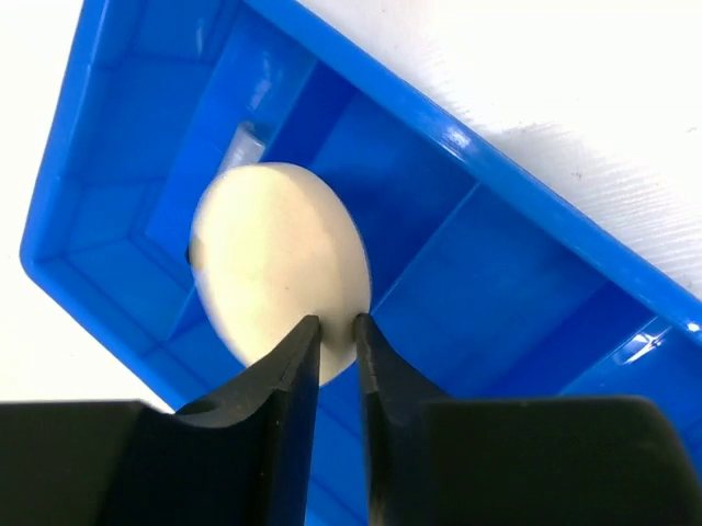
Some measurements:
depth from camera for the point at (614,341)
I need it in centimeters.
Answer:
Approx. 16.8 centimeters.
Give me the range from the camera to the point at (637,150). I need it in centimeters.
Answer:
Approx. 19.7 centimeters.
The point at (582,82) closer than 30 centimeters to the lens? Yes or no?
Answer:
Yes.
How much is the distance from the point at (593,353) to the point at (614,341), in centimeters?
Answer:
Approx. 1.1 centimeters.
